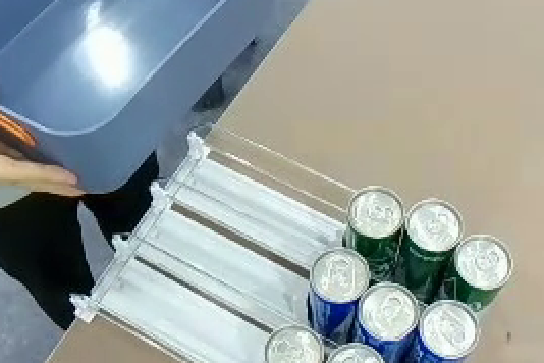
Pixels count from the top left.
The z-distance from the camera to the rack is 79 cm.
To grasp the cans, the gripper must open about 5 cm.
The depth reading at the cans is 60 cm.
